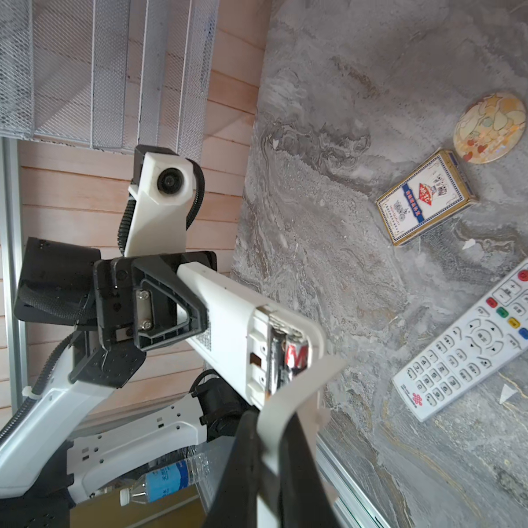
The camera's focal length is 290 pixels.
Suppose the camera were aimed squarely at the round badge. Which way, right or left, should it pan to center the batteries?
(A) left (B) right
A
To drag a cursor across this photo from the round badge to the batteries, which way would you move the mouse, left or right?
(A) right (B) left
B
After applying np.flipud to the image, which would appear higher, the round badge or the batteries?
(A) the batteries (B) the round badge
A
If the items were listed from top to bottom as they appear in the image, would the batteries come after the round badge?
(A) yes (B) no
A
